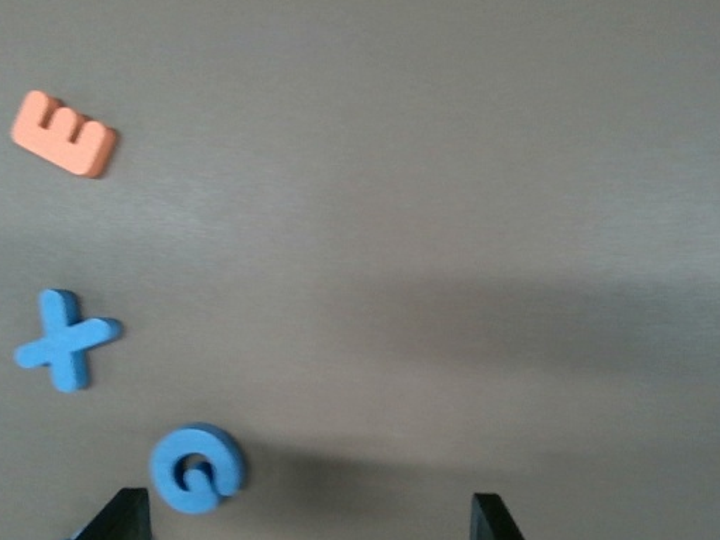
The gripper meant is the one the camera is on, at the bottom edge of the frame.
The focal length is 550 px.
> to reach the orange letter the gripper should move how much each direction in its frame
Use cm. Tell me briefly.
Looks like 9.5 centimetres left, 12.4 centimetres up and 3.9 centimetres forward.
